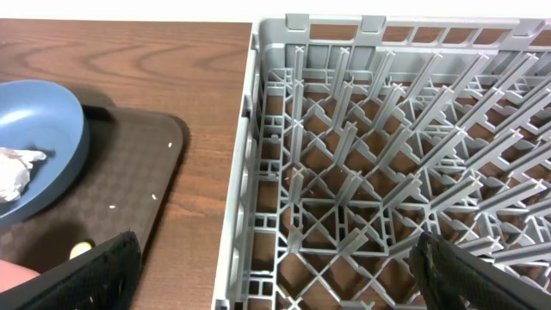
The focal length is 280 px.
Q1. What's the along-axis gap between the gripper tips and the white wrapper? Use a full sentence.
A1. Projected onto the approach axis, the distance from the fingertips to the white wrapper comes to 0.222 m.

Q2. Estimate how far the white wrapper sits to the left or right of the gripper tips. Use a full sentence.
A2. The left/right displacement of the white wrapper relative to the tool tip is 0.307 m left.

